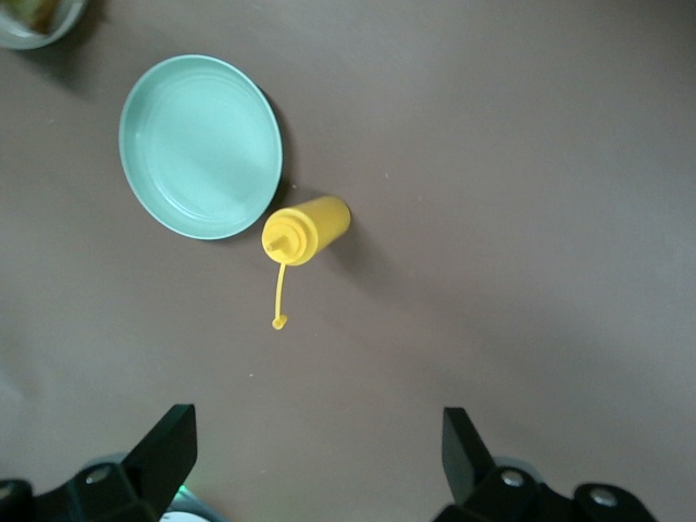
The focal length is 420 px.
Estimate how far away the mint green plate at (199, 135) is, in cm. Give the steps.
Actual span ≈ 19.8 cm
Opposite edges: (200, 56), (200, 238)
Span in pixels = 238 − 56 = 182 px
Depth = focal length × actual span / span in pixels = 420 × 19.8 / 182 = 45.7 cm
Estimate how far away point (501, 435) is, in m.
0.497
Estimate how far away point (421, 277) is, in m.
0.471
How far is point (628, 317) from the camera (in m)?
0.434
